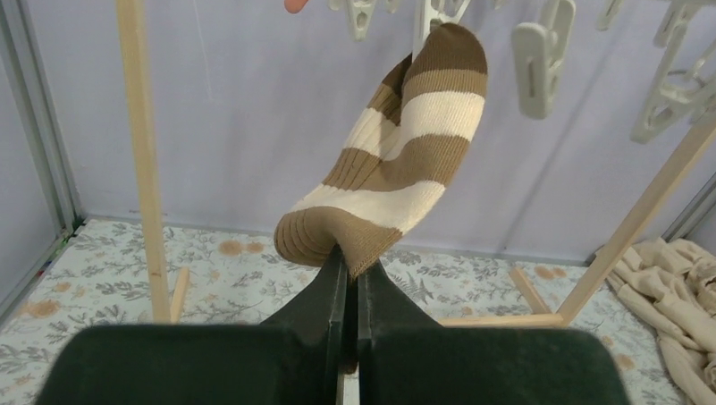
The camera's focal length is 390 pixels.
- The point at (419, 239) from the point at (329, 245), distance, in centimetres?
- Approximately 65.6 cm
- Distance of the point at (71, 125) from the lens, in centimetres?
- Approximately 58.0 cm
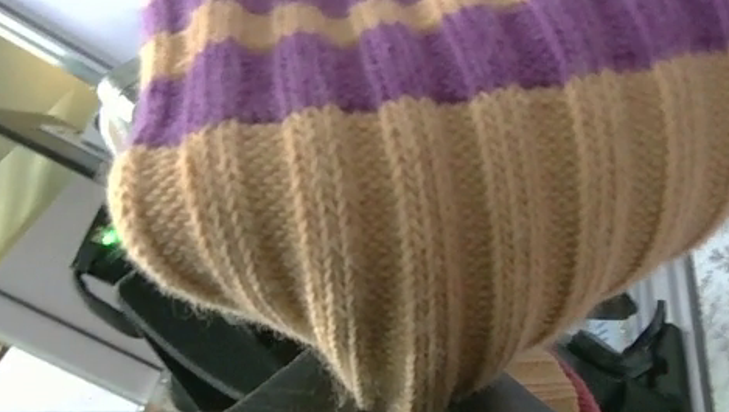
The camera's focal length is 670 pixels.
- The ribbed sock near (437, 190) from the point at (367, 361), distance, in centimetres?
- Approximately 2.3 cm
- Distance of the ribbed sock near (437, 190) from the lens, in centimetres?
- Approximately 7.8 cm
